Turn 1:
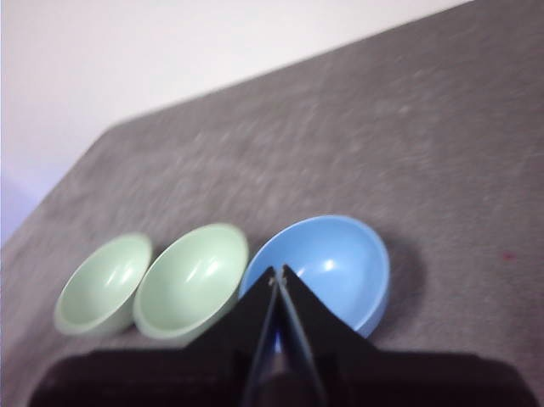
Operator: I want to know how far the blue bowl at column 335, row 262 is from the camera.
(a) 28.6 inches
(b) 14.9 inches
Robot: (b)
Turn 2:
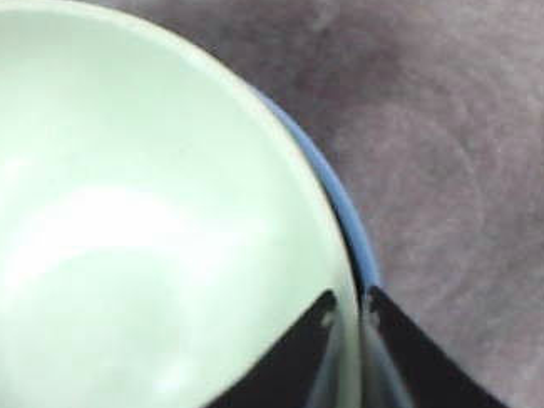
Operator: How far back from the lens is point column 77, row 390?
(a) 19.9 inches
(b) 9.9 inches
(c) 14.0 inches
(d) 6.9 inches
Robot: (d)
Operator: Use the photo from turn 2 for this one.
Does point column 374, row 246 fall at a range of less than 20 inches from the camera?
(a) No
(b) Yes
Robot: (b)
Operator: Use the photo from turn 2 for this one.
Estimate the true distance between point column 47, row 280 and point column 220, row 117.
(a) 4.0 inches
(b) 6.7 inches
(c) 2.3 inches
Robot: (c)
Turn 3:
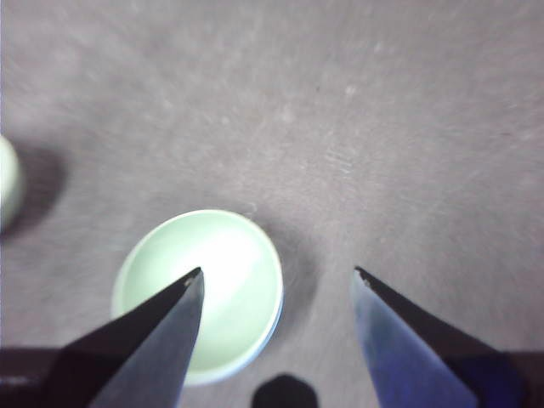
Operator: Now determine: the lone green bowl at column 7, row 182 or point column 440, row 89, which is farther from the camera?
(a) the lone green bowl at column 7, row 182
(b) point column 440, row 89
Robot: (b)
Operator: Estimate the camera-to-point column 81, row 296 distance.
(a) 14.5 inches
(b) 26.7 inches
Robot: (a)
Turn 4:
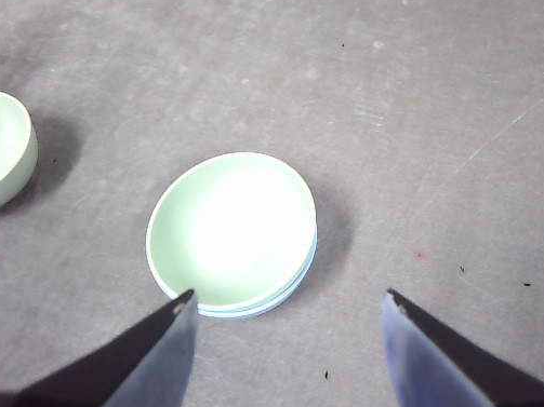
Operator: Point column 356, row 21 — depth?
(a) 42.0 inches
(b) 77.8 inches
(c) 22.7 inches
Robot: (c)
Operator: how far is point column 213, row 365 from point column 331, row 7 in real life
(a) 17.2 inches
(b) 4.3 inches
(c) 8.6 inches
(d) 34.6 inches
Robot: (a)
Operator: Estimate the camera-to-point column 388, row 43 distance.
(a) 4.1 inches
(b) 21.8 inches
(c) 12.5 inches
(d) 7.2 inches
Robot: (b)
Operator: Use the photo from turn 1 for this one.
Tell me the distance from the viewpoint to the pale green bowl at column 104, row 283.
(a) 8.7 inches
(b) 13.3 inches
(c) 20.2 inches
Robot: (c)
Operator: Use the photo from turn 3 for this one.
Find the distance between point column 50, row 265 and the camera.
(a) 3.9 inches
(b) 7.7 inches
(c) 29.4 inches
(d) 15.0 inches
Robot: (d)
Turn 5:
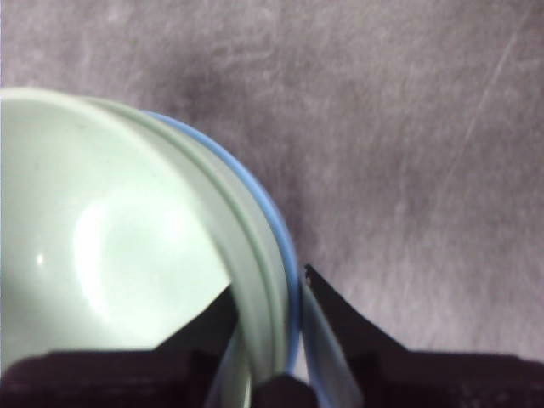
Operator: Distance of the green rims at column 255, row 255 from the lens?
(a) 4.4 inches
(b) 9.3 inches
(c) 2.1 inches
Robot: (a)
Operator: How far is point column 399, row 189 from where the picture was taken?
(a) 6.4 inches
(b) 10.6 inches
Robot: (a)
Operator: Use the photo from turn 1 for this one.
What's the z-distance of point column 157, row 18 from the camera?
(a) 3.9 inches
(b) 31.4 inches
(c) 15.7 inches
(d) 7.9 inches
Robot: (b)
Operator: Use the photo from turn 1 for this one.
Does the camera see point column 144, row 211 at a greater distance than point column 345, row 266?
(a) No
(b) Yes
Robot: (b)
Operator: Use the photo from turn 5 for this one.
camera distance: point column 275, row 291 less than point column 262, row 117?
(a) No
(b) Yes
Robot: (b)
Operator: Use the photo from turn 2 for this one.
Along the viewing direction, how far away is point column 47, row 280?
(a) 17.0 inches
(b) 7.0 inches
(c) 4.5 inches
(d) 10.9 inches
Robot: (b)
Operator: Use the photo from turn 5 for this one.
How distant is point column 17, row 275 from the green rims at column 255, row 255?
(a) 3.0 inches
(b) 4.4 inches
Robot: (b)
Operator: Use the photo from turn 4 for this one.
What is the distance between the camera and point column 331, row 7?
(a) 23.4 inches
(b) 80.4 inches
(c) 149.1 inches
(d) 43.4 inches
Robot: (a)
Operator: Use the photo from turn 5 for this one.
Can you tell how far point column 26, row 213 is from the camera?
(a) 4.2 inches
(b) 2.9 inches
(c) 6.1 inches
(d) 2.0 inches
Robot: (c)
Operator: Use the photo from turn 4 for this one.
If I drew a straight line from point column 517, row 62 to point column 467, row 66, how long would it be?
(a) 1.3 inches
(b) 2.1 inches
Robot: (b)
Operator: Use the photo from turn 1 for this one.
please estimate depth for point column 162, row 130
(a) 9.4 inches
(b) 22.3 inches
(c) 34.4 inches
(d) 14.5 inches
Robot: (c)
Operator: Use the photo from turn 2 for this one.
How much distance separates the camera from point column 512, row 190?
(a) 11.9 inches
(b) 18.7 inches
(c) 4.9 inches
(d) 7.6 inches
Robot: (d)
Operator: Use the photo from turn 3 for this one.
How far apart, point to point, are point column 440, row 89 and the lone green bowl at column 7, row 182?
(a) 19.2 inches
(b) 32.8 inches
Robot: (a)
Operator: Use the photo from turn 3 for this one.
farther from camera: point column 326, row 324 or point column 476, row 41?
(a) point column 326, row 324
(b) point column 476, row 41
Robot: (b)
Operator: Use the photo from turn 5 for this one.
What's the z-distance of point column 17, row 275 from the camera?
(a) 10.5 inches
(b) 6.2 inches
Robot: (b)
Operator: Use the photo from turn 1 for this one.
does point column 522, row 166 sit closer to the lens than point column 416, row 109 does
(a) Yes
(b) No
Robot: (a)
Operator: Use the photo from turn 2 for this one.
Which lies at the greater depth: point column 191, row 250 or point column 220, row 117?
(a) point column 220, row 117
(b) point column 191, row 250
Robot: (b)
